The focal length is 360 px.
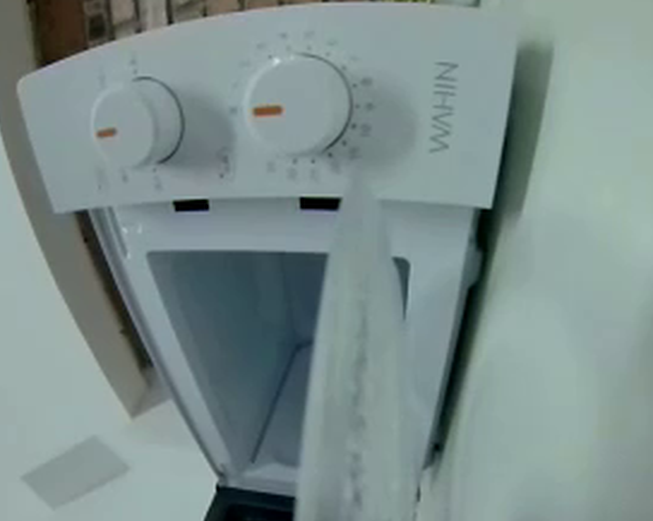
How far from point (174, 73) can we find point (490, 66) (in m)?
0.130

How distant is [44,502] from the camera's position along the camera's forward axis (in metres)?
0.659

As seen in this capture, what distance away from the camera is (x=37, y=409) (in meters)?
0.730

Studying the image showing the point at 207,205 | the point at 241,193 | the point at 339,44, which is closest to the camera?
the point at 339,44

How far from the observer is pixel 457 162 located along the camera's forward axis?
0.159 meters

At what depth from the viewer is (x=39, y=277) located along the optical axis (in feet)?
1.983

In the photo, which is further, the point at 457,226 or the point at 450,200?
the point at 457,226

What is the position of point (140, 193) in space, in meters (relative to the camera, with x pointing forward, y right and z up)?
(0.189, -0.097, 0.038)

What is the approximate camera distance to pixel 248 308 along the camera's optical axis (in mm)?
412

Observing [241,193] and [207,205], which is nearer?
[241,193]

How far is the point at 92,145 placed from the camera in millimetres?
180

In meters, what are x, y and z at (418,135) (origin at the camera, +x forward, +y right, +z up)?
(0.157, 0.038, 0.055)

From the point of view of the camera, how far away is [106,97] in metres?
0.155

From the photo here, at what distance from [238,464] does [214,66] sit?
383 millimetres

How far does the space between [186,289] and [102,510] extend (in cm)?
75.6

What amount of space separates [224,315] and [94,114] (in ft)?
0.769

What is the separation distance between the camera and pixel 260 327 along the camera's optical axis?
44.1 centimetres

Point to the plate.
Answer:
[349,471]
